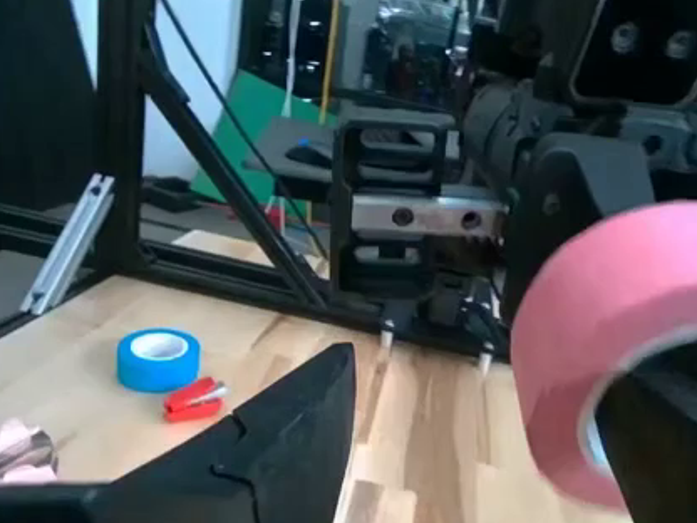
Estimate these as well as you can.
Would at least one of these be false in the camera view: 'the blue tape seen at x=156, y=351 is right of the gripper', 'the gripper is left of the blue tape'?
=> yes
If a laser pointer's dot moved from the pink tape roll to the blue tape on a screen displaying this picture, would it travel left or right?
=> left
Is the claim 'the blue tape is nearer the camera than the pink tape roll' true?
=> no
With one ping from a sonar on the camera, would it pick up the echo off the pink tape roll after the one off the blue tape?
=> no
